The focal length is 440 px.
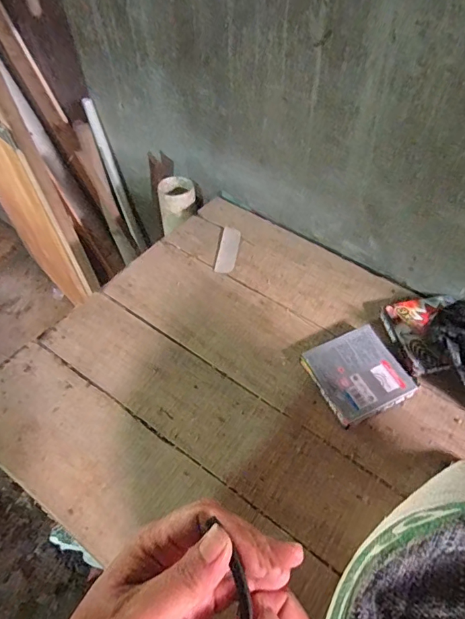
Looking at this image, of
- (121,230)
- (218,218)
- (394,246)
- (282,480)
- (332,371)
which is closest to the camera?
(282,480)

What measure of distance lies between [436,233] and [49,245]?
1.341m

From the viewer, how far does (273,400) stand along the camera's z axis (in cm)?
70.6

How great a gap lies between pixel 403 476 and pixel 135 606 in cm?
52.1

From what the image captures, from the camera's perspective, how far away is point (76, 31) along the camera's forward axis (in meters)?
0.968

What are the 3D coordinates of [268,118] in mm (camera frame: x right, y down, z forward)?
(67, -355, 808)

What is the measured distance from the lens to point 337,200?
0.833 meters

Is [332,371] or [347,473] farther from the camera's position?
[332,371]

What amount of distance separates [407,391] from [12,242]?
6.838ft

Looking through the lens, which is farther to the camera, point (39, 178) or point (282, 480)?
point (39, 178)

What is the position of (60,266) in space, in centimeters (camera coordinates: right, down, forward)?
(-68.1, -16.9, 172.2)

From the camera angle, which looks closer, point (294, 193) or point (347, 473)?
point (347, 473)

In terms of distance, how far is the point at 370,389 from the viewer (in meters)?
0.694

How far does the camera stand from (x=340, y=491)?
2.031 ft

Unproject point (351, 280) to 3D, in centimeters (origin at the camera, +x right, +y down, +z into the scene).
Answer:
(23.9, -5.9, 87.8)

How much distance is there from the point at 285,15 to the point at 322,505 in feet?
2.373

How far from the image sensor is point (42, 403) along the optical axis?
69.6 cm

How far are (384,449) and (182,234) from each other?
1.893 ft

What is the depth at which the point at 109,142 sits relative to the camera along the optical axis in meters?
1.154

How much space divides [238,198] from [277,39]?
36.3 cm

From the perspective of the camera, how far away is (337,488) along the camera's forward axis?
2.044 ft

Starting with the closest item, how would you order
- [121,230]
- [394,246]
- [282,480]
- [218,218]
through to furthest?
1. [282,480]
2. [394,246]
3. [218,218]
4. [121,230]

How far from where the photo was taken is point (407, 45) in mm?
583
